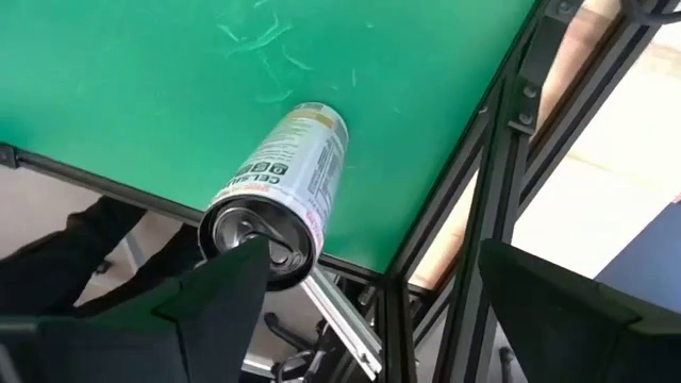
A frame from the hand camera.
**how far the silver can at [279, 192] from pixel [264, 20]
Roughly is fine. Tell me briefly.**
Looks like 16 centimetres.

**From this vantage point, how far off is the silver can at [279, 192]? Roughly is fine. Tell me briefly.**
Roughly 15 centimetres.

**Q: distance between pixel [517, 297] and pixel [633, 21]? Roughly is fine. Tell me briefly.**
Approximately 24 centimetres.

